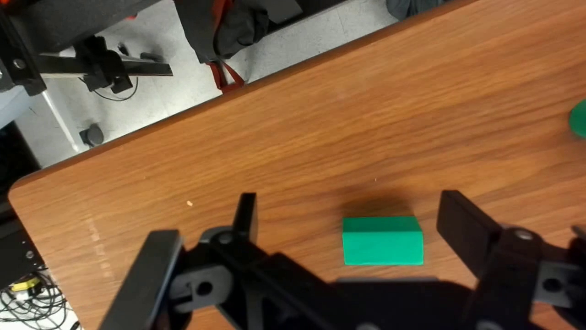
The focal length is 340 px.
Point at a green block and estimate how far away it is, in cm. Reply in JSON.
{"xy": [383, 247], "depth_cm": 26.3}
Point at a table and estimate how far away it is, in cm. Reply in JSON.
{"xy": [293, 151], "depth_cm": 28.1}
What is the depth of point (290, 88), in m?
0.27
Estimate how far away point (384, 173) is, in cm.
27.4
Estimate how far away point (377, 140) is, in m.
0.27
